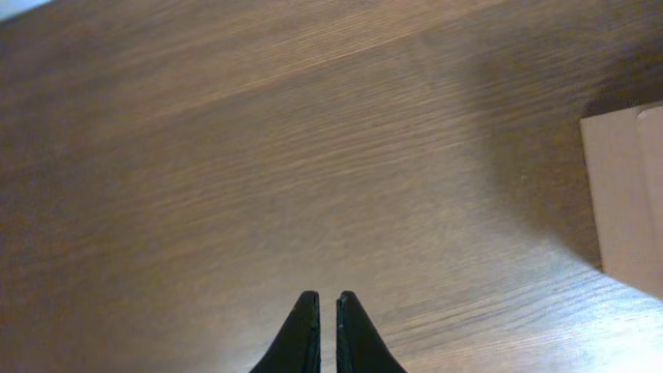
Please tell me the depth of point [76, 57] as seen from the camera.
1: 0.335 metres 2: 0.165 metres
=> 1
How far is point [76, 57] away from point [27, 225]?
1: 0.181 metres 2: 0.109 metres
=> 1
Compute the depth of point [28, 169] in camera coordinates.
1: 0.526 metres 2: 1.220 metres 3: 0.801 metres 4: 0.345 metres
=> 4
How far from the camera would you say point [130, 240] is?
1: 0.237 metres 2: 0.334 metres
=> 2
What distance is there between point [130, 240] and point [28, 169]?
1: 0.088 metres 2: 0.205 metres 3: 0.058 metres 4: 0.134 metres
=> 4
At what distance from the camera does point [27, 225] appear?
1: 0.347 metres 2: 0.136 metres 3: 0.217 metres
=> 1
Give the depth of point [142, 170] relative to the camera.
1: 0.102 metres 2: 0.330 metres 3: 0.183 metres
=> 2
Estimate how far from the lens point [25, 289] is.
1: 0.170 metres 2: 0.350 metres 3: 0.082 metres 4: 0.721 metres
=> 2
